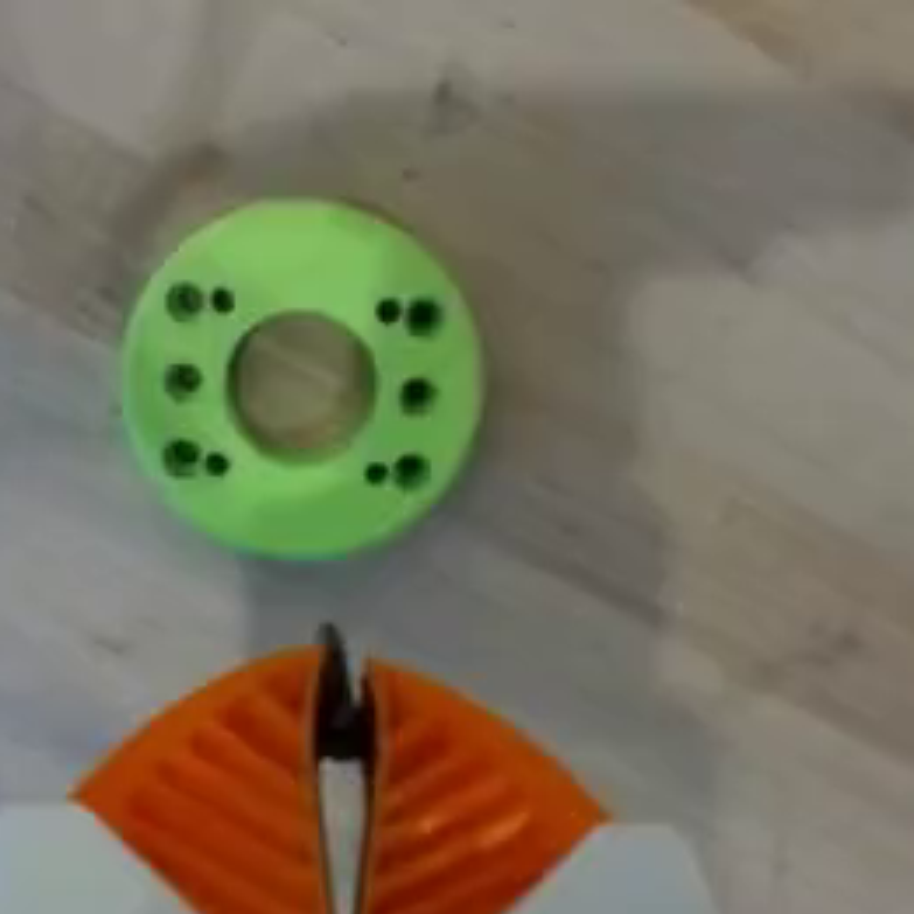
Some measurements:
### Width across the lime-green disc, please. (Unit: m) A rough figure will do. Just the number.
0.09

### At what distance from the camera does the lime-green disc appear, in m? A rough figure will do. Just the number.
0.31

